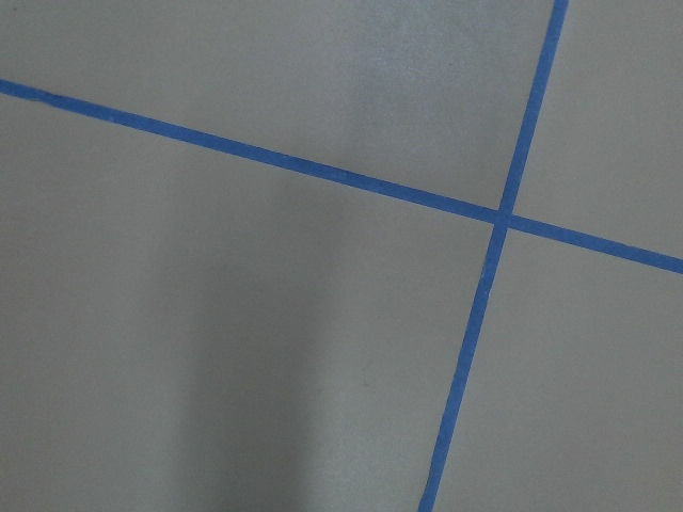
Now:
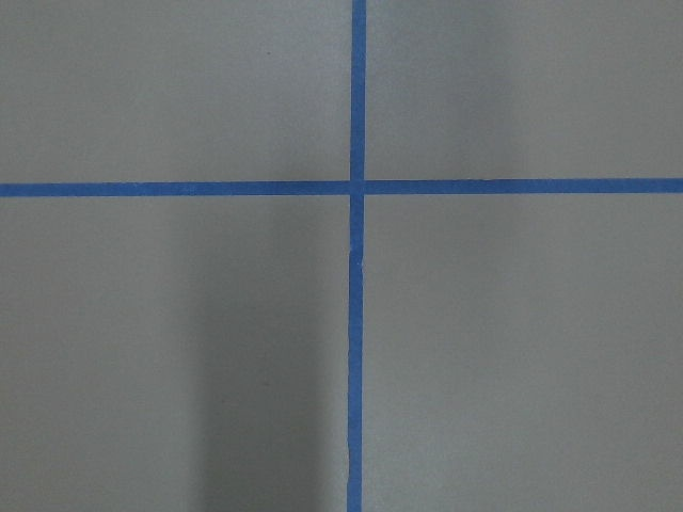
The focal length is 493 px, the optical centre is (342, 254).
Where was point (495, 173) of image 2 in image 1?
[636, 241]
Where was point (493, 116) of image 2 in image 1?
[648, 187]
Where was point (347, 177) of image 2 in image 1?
[496, 206]
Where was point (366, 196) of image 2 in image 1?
[511, 230]
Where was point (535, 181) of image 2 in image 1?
[670, 259]
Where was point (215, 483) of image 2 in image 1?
[290, 467]
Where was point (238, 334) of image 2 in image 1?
[350, 329]
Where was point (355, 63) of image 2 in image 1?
[533, 99]
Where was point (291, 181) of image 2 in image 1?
[441, 196]
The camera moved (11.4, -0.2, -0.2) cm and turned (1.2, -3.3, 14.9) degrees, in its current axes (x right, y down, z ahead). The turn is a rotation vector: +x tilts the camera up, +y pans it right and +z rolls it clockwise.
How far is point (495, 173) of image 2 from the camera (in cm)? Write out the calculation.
Match in image 1: (636, 241)
Lens distortion: small
With the camera's turn undone = (636, 241) rotated by (-1.2, 3.3, -14.9) degrees = (662, 169)
Parallax in x = 662 - 495 = 167 px
Pixels from centre = 662 - 342 = 320 px
Depth = (focal length * move right - pixels from centre * move ahead) / parallax = (493 * 11.4 - 320 * (-0.2)) / 167 = (5620.2 - (-64)) / 167 = 5684.2 / 167 = 34.0 cm
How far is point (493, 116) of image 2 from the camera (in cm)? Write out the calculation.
Match in image 1: (648, 187)
Lens distortion: small
With the camera's turn undone = (648, 187) rotated by (-1.2, 3.3, -14.9) degrees = (659, 112)
Parallax in x = 659 - 493 = 166 px
Pixels from centre = 659 - 342 = 317 px
Depth = (focal length * move right - pixels from centre * move ahead) / parallax = (493 * 11.4 - 317 * (-0.2)) / 166 = (5620.2 - (-63.4)) / 166 = 5683.6 / 166 = 34.2 cm
